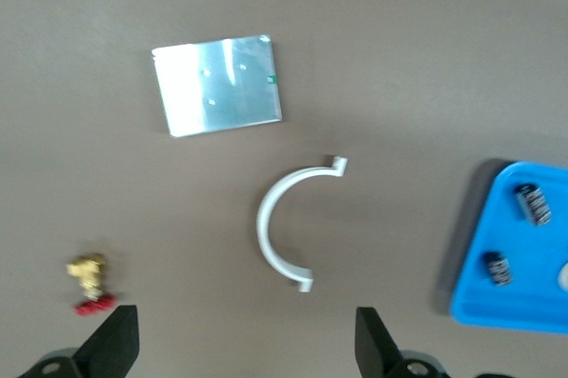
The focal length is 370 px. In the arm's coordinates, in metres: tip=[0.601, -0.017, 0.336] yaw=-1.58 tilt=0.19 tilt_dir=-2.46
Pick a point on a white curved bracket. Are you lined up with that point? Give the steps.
White curved bracket: at (301, 274)
Where the gripper would land: (230, 175)
Error right in the image ≈ 0.094 m
Error up in the image ≈ -0.144 m
Image right, in the arm's axes = (cos(yaw), sin(yaw)) = (cos(-1.58), sin(-1.58)) = (-0.009, -1.000)
Image up, in the arm's axes = (-sin(yaw), cos(yaw)) = (1.000, -0.009)
Move = error right × image right + error up × image up = 0.094 × (-0.009, -1.000) + (-0.144) × (1.000, -0.009) = (-0.145, -0.093) m
Target = tip + move = (0.601, -0.017) + (-0.145, -0.093) = (0.456, -0.110) m
Distance to move = √((-0.145)² + (-0.093)²) = 0.172 m
Lined up (within 0.02 m)? 0.172 ≥ 0.02, so no
